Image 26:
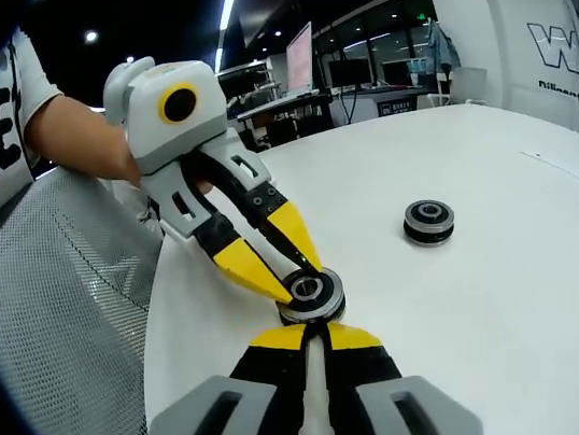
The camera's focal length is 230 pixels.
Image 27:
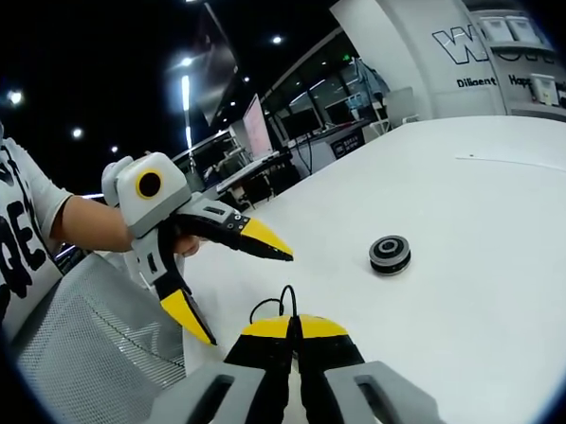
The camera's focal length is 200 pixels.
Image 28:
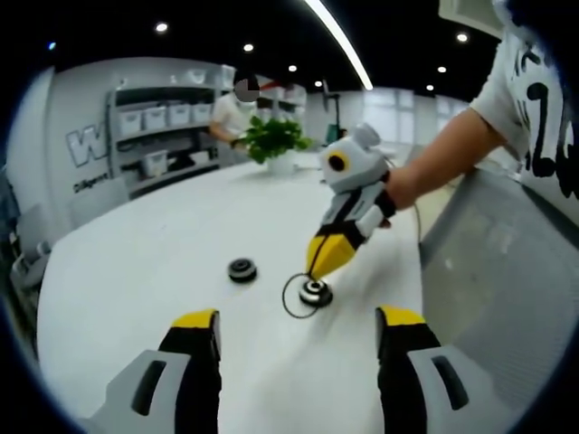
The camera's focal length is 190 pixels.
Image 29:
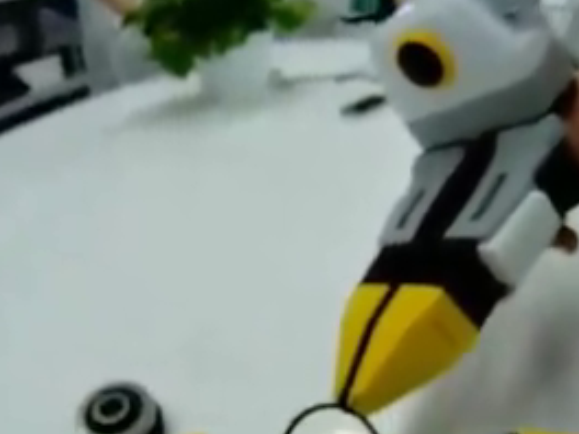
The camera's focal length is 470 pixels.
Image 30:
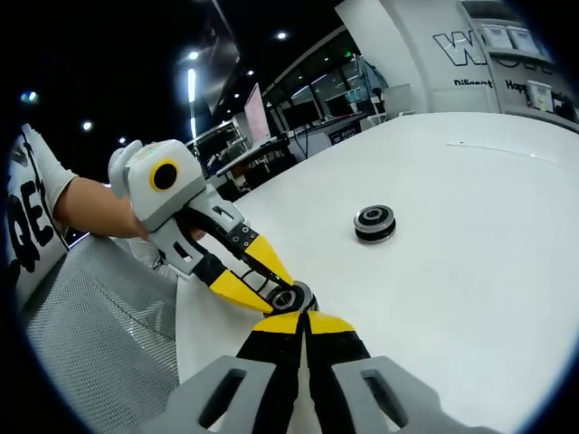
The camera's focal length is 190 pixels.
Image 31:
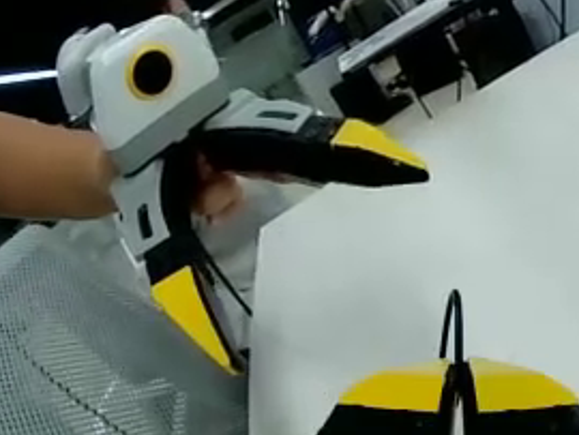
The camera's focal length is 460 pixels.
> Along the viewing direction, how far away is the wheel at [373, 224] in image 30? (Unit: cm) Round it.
17 centimetres
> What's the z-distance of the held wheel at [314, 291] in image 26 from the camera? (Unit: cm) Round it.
13 centimetres
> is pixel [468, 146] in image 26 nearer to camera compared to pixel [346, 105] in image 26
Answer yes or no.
Yes
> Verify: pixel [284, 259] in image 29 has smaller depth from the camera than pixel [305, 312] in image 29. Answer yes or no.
No
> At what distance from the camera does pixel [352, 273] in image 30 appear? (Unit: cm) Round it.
15 centimetres
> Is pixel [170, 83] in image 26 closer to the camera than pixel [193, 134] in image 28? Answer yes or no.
Yes
